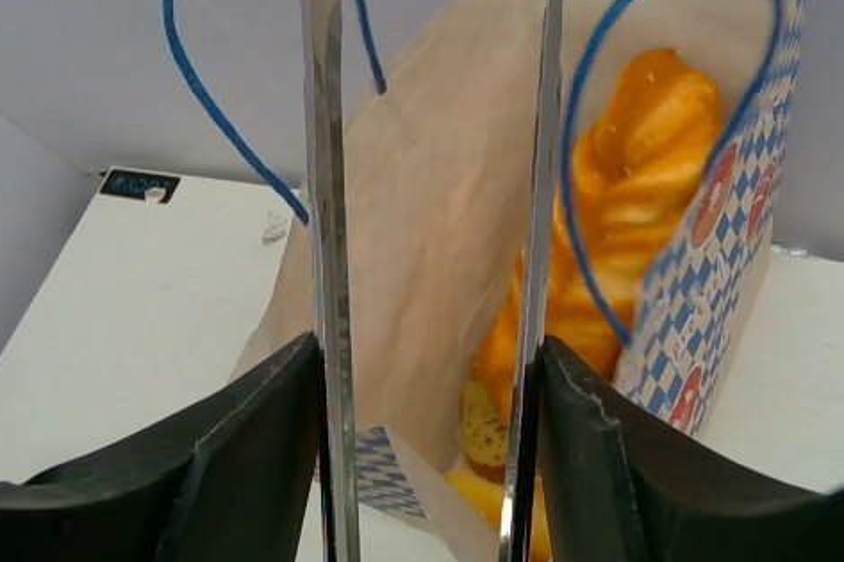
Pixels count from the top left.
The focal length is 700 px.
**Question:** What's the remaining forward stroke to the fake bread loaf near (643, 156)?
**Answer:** 20.4 cm.

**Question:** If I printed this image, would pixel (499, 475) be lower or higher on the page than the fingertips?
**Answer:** Lower.

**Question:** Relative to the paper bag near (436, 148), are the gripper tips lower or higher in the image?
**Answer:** Lower.

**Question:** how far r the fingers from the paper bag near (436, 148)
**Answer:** 23.4 cm.

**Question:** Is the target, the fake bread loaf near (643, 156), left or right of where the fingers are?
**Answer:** Right.

